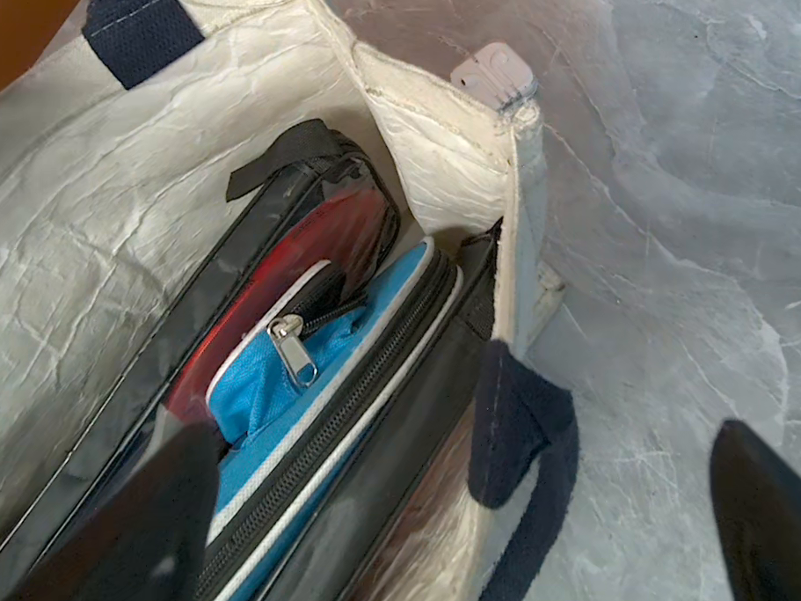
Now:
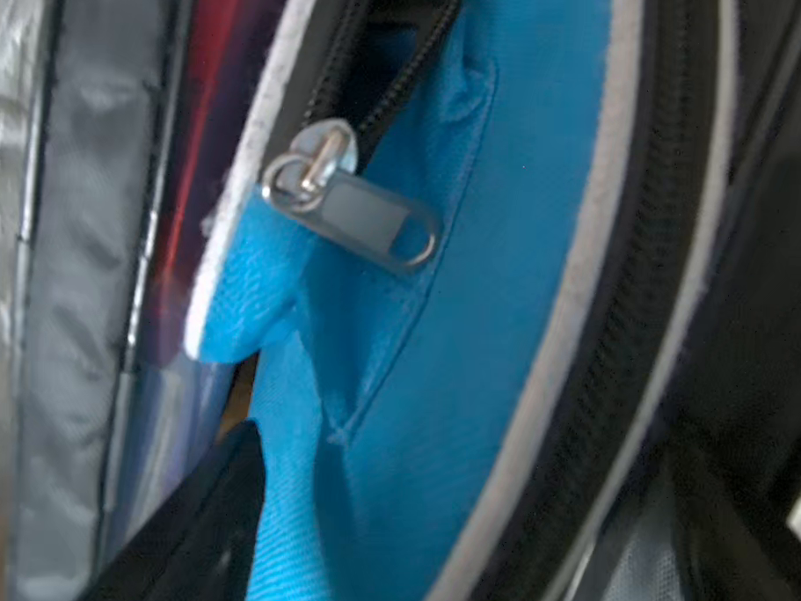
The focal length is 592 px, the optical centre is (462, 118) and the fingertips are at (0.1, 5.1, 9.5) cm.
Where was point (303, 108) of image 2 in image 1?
[290, 310]
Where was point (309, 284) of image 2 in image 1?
[266, 371]
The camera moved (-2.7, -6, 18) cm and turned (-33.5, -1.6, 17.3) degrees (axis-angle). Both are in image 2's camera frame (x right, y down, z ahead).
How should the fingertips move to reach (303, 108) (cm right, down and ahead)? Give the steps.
Match in image 1: (290, 310)
Lens distortion: small, but non-square pixels can throw off triangulation
Depth by eye ≈ 9.7 cm
Right of the camera = (x − centre x) × depth / focal length = (303 − 462) × 9.7 / 592 = -2.6 cm
Down from the camera = (y − centre y) × depth / focal length = (108 − 118) × 9.7 / 592 = -0.2 cm
Offset = (right, down, depth) − fingertips = (-2.6, -0.2, 9.7) − (0.1, 5.1, 9.5) = (-2.7, -5.3, 0.2) cm
Between the fingers? no
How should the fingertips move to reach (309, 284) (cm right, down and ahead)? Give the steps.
Match in image 1: (266, 371)
Lens distortion: small, but non-square pixels can throw off triangulation
Depth by eye ≈ 10.5 cm
Right of the camera ≈ -2.7 cm
Down from the camera ≈ 2.7 cm
Offset = (right, down, depth) − fingertips = (-2.7, 2.7, 10.5) − (0.1, 5.1, 9.5) = (-2.8, -2.4, 1.0) cm
Between the fingers? no
